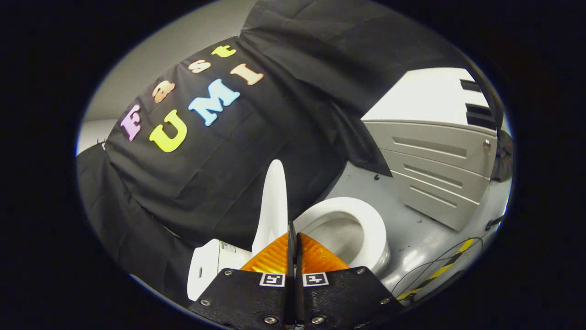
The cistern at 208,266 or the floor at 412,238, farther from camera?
That would be the floor.
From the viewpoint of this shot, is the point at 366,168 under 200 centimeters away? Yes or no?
yes
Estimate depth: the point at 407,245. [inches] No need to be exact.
I'd say 19 inches.
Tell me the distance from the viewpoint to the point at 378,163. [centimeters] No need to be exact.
The camera is 102 centimeters from the point at 378,163.
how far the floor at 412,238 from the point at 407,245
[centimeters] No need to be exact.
They're about 4 centimeters apart.
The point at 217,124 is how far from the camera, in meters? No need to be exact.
It's about 0.95 meters away.
